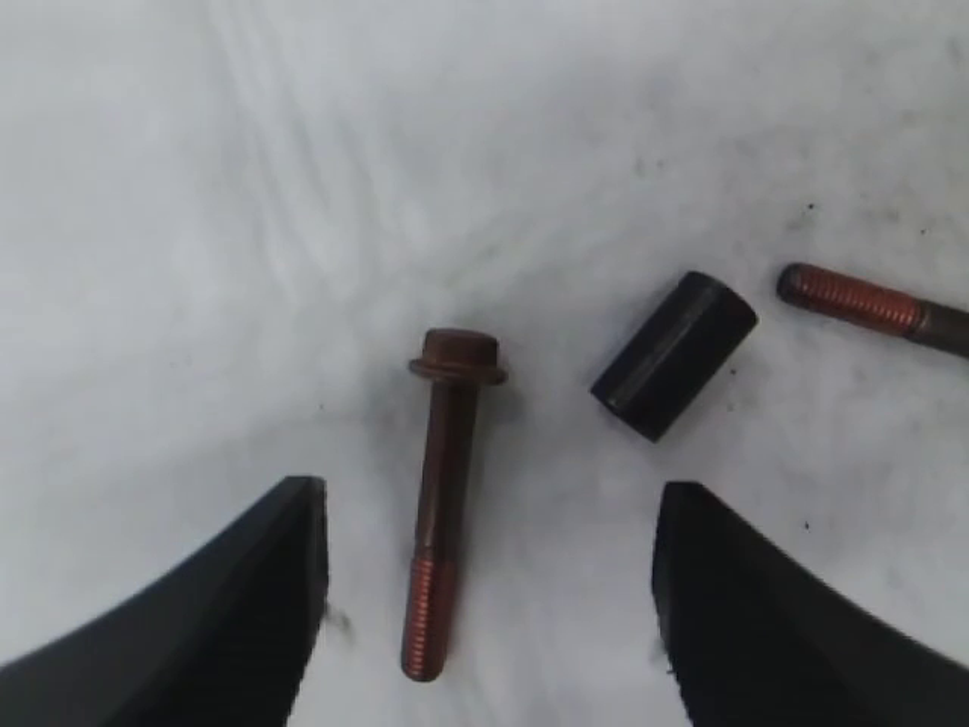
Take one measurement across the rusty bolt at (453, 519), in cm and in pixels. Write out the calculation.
True size ≈ 7.0 cm
Opposite edges: (450, 642), (459, 330)
Size in pixels = √((459 - 450)² + (642 - 330)²) = 312 px
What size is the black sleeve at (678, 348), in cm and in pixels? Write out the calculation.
True size ≈ 3.5 cm
Opposite edges: (619, 419), (729, 289)
Size in pixels = √((729 - 619)² + (419 - 289)²) = 170 px
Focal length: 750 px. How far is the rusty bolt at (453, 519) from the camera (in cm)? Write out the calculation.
Depth = focal length · true size / size in pixels = 750 · 7.0 / 312 = 16.8 cm
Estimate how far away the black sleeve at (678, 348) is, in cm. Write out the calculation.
Depth = focal length · true size / size in pixels = 750 · 3.5 / 170 = 15.4 cm
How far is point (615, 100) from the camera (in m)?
0.164
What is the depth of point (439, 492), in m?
0.157
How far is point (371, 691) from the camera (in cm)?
16.7
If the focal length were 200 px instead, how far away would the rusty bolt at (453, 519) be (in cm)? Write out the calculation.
Depth = focal length · true size / size in pixels = 200 · 7.0 / 312 = 4.5 cm
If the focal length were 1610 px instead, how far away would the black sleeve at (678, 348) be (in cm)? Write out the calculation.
Depth = focal length · true size / size in pixels = 1610 · 3.5 / 170 = 33.1 cm
